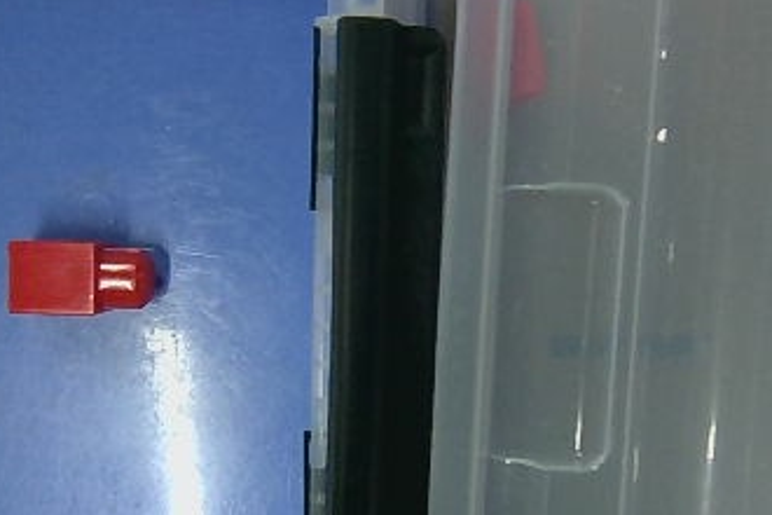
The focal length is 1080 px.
Query: In the real world, how wide is the small red plastic block at column 59, row 279? [centimeters] Answer in a sentence.
Result: A grasp on the small red plastic block at column 59, row 279 requires a jaw opening of about 3.0 centimeters.
Query: Calculate the distance from the shallow blue plastic tray at column 8, row 57 to the small red plastic block at column 59, row 279. [centimeters] Answer in a sentence.
Result: Between the shallow blue plastic tray at column 8, row 57 and the small red plastic block at column 59, row 279, the distance is 10.5 centimeters.
Query: Tell me how far into the scene the small red plastic block at column 59, row 279 sits, measured from the camera. [centimeters] Answer in a sentence.
Result: Along the camera's viewing axis, the small red plastic block at column 59, row 279 is 45.2 centimeters out.
Query: wondering how long the small red plastic block at column 59, row 279 is
[centimeters] Answer in a sentence.
Result: The estimate for the length of the small red plastic block at column 59, row 279 is 5.9 centimeters.
